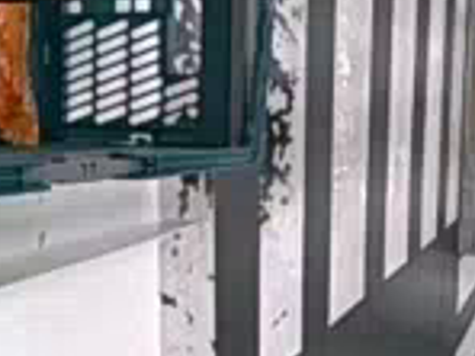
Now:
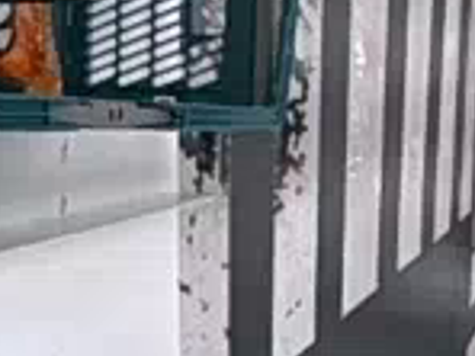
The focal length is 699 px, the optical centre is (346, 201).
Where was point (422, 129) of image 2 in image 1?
[407, 138]
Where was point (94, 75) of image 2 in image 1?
[71, 113]
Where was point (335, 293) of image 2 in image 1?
[322, 302]
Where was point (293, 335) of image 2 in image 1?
[280, 344]
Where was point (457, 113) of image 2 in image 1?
[442, 120]
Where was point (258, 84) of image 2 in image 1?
[233, 121]
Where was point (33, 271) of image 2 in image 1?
[13, 306]
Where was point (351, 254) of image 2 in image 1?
[337, 264]
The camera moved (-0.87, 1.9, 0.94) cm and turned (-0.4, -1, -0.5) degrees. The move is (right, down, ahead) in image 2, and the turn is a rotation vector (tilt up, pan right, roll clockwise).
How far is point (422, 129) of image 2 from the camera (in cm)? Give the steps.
Match in image 1: (407, 138)
Lens distortion: small
Without the rotation = (407, 138) rotated by (0.4, 1, 0.5) degrees = (420, 134)
Disparity in y = 134 - 129 = 5 px, too small to triangulate
Estimated depth ~ 441.2 cm
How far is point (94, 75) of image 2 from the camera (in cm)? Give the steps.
Match in image 1: (71, 113)
Lens distortion: small
Without the rotation = (71, 113) rotated by (0.4, 1, 0.5) degrees = (86, 106)
Disparity in y = 106 - 75 = 31 px
Pixels from centre = 106 - 201 = -95 px
Depth = (focal length * move down - pixels from centre * move ahead) / disparity = (699 * 1.9 - (-95) * 0.94) / 31 = (1328.1 - (-89.3)) / 31 = 1417.4 / 31 = 45.7 cm
